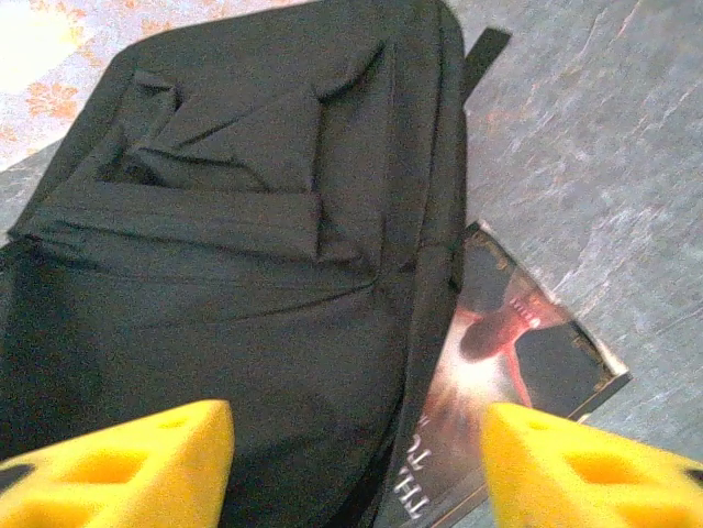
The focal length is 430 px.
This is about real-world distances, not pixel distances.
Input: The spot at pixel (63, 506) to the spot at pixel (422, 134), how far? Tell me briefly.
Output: It comes to 9 inches.
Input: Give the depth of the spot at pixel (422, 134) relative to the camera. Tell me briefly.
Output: It's 10 inches away.
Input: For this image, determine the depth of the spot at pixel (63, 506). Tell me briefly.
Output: It's about 2 inches away.
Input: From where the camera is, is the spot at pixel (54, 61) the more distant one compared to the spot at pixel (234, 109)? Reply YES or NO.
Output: YES
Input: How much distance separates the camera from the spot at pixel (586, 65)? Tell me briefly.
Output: Estimated at 15 inches.
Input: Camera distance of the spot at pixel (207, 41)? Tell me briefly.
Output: Roughly 13 inches from the viewpoint.
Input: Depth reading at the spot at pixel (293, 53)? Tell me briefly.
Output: About 12 inches.
